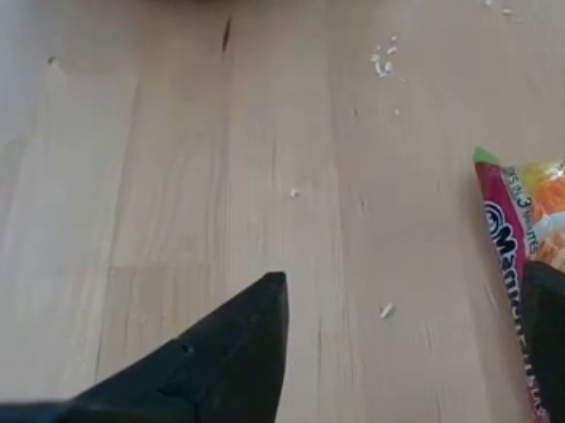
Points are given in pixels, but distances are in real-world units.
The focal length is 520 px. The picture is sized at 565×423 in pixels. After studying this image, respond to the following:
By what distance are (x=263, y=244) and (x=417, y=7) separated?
0.489 feet

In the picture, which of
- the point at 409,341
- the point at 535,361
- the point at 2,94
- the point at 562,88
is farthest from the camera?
the point at 2,94

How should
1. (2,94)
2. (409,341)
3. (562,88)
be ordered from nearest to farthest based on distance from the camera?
(409,341) < (562,88) < (2,94)

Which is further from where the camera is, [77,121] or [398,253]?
[77,121]

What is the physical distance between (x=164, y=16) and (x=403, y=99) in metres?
0.132

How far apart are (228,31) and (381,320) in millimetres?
164

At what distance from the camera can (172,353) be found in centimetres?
7.3

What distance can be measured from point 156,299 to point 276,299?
12.3cm

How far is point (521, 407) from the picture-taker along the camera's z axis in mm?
166

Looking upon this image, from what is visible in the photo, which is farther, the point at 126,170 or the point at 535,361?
the point at 126,170

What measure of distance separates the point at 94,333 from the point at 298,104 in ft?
0.419

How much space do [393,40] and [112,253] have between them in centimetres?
16.2

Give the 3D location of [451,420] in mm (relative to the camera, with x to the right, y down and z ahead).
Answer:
(57, 70, 167)

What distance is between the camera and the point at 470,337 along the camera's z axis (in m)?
0.179

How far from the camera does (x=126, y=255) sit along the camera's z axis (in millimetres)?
214

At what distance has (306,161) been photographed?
0.735ft

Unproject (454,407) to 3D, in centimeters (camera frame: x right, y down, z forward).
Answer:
(5.8, 6.7, 16.9)

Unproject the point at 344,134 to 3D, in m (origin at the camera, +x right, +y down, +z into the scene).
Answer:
(0.028, -0.034, 0.228)

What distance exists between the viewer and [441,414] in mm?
168

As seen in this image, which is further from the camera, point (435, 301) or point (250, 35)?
point (250, 35)

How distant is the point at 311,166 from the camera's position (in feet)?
0.732

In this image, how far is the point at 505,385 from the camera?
17.0 cm

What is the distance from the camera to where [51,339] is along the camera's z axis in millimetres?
201
